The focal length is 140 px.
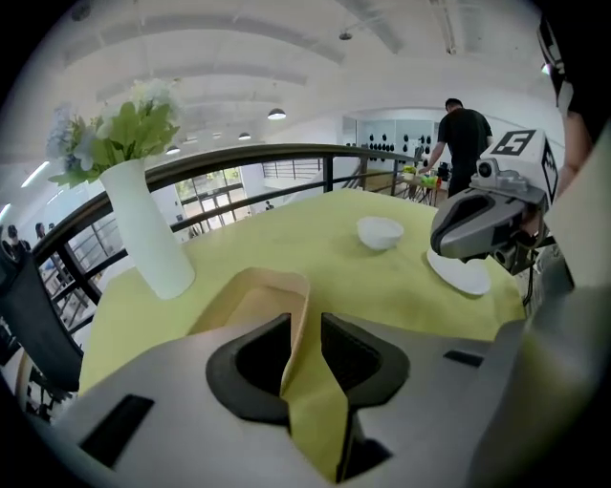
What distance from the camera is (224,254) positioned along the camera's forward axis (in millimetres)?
319

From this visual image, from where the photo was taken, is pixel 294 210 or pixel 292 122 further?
pixel 292 122

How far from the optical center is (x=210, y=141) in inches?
154.96

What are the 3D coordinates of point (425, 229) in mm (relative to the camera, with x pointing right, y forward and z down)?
(368, 369, -44)

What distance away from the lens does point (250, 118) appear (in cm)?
400.5

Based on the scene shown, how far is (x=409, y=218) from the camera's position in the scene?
0.44 metres

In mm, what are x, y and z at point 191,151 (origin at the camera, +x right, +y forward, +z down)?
(-4049, 3807, -3299)

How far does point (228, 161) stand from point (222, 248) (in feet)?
1.21

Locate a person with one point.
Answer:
[463,143]

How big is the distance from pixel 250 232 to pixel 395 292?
381 millimetres

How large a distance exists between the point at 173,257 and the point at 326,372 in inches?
11.60

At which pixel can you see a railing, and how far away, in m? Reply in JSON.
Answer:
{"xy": [287, 157], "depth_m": 0.631}

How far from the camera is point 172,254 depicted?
204 millimetres

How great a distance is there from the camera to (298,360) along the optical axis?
13.6 centimetres

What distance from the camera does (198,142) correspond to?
3.73 meters

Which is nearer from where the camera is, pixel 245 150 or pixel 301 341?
pixel 301 341

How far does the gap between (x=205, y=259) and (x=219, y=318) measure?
0.20m

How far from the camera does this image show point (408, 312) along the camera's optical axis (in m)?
0.17

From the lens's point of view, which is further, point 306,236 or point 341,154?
point 341,154
